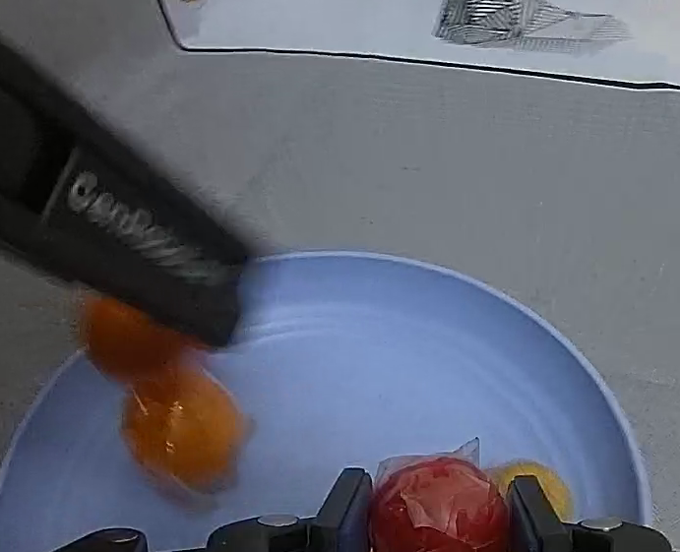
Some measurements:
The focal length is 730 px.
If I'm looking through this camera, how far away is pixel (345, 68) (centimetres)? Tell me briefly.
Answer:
43.1cm.
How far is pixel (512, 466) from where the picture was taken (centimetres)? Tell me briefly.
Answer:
Around 20.7cm.
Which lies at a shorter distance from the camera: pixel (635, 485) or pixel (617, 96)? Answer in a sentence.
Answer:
Pixel (635, 485) is nearer the lens.
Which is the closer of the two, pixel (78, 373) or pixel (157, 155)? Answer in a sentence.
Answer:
That would be pixel (78, 373).
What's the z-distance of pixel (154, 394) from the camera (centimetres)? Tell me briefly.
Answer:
Estimated at 21.3cm.
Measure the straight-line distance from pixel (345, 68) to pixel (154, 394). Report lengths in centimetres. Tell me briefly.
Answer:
Looks like 27.6cm.
